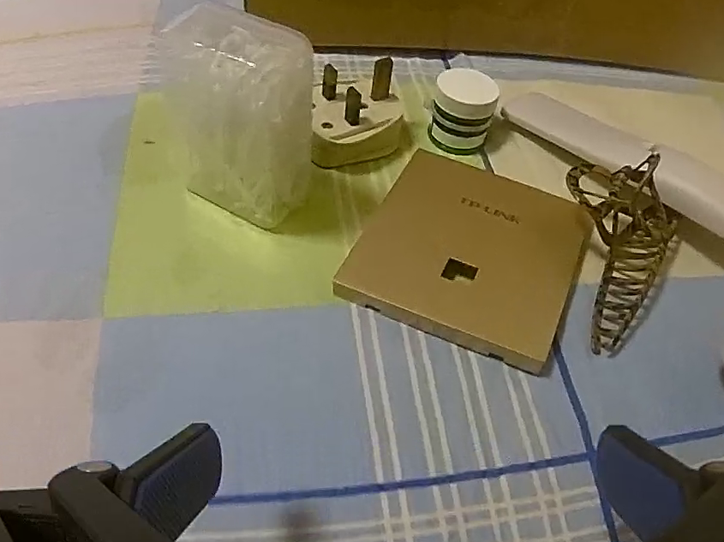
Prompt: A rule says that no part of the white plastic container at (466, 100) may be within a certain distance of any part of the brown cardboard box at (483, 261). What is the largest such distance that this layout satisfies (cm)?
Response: 2.1 centimetres.

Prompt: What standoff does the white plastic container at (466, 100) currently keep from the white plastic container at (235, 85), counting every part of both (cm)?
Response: 7.3 centimetres.

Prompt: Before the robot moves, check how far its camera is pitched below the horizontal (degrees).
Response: 52 degrees.

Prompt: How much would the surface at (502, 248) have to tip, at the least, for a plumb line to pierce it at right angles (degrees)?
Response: 1 degree.

